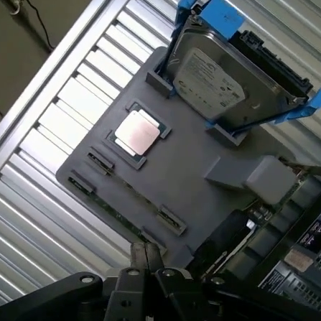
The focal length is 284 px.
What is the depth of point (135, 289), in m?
0.094
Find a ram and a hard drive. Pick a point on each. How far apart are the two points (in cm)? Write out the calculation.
Ram: pixel (113, 212), depth: about 34.1 cm
Hard drive: pixel (209, 74), depth: about 23.5 cm
Difference across the image: about 15.5 cm
Depth difference = 34.1 - 23.5 = 10.6 cm
Total distance = sqrt(difference across the image^2 + depth difference^2) = sqrt(15.5^2 + 10.6^2) = 18.8 cm
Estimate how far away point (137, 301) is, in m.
0.086
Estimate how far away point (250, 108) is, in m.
0.236
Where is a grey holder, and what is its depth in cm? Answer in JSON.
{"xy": [194, 204], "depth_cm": 34.1}
